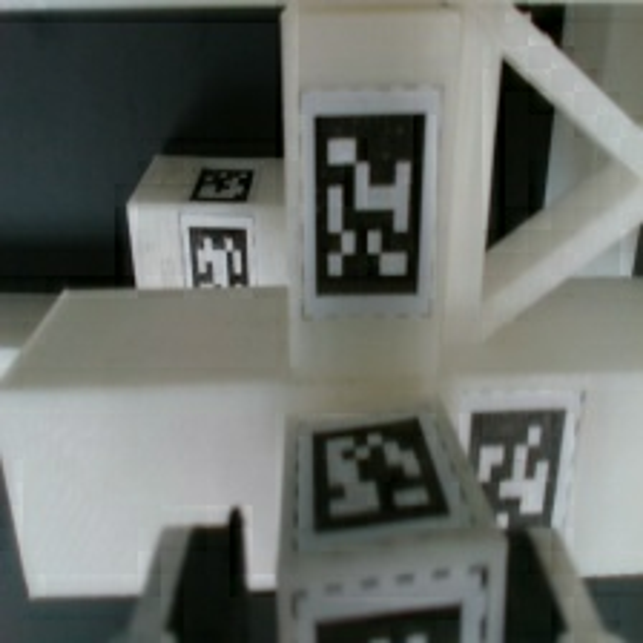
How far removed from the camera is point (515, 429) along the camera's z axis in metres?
0.098

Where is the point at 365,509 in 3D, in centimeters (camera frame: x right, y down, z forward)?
(0.6, 1.7, 7.0)

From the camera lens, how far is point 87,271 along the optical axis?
7.39 inches

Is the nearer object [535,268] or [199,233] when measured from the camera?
[535,268]

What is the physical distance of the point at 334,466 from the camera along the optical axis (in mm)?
78

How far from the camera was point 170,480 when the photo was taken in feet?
0.314

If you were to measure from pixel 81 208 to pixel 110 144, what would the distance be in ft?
0.065

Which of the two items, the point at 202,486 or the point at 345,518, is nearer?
the point at 345,518

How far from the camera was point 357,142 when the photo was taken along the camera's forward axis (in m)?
0.083

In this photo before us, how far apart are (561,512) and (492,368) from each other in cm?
2.7

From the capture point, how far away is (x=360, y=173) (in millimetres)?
85

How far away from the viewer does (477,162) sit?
93mm

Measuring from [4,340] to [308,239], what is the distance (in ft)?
0.470

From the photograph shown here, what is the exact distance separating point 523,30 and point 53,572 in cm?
11.7

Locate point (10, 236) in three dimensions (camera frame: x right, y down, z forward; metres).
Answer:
(-0.128, -0.018, 0.184)

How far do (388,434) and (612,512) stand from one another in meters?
0.059

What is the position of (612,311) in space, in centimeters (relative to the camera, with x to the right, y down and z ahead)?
(7.0, -0.1, 11.2)

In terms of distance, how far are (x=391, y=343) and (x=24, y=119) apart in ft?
0.526

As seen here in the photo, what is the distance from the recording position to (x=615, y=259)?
0.160 m

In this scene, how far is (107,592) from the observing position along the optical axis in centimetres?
10.1

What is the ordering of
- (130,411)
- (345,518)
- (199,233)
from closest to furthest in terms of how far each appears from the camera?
(345,518)
(130,411)
(199,233)

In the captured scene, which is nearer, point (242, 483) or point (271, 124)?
point (242, 483)

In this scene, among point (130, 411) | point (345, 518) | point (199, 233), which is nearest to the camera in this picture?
point (345, 518)
